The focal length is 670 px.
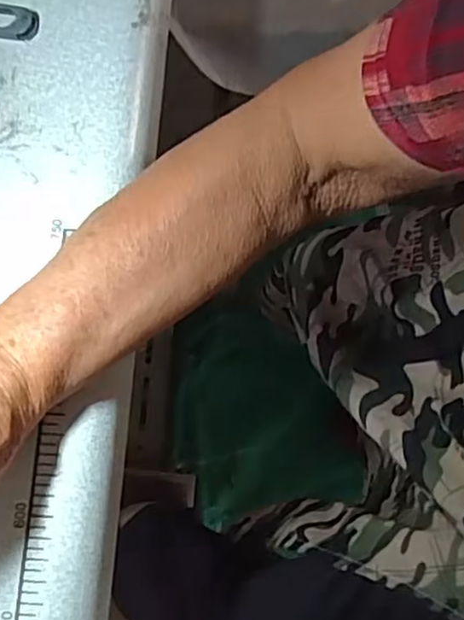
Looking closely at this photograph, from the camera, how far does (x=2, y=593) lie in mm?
317

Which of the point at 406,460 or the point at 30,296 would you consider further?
the point at 406,460

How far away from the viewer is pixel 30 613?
0.32 m

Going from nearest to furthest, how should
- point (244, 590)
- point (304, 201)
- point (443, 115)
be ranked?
point (443, 115) < point (304, 201) < point (244, 590)

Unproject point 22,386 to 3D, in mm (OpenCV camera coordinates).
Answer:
(-95, 35, 302)

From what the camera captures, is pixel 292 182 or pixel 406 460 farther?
pixel 406 460

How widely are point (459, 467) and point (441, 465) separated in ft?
0.06

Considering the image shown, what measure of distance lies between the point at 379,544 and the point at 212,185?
34.6 centimetres

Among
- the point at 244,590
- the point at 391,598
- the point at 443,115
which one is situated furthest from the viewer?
the point at 244,590

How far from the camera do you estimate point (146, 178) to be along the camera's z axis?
35.7cm

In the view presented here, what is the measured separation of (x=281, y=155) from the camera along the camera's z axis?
1.166ft

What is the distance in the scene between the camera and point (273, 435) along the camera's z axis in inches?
40.40

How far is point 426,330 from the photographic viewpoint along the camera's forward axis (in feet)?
1.96

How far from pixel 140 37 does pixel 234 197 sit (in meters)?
0.13

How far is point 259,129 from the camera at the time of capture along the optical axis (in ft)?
1.19

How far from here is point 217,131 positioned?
372mm

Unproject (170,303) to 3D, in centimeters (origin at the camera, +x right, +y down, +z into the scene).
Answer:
(-3.1, -0.3, 34.0)

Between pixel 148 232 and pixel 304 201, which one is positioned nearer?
pixel 148 232

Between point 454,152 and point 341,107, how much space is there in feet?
0.21

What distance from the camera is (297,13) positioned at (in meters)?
0.66

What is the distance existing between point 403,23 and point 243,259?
0.440 feet

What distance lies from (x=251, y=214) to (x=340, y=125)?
0.208 feet

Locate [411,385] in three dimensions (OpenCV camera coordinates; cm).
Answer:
(16.0, 6.8, 59.0)
